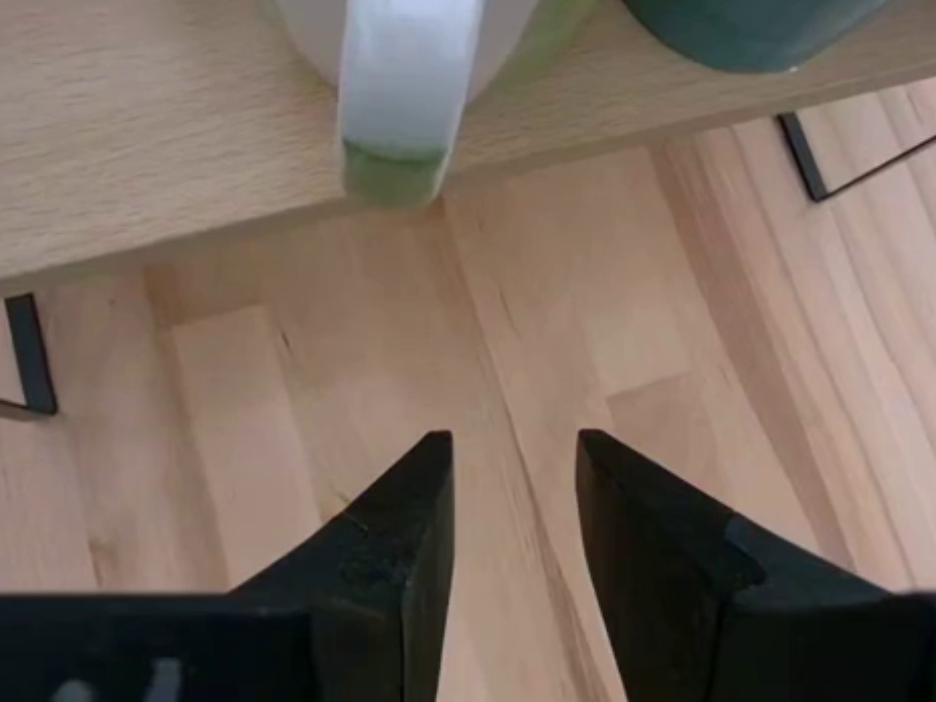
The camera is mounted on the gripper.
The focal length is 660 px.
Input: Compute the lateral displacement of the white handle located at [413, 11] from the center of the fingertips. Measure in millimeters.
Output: 16 mm to the left
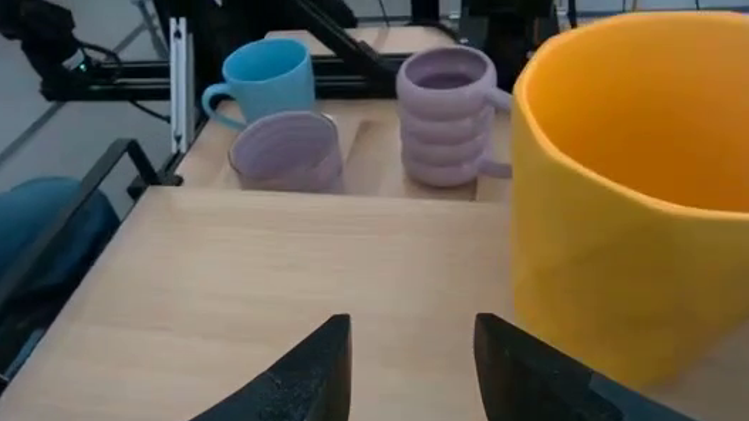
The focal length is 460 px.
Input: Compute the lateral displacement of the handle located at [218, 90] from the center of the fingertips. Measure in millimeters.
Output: 173 mm to the left
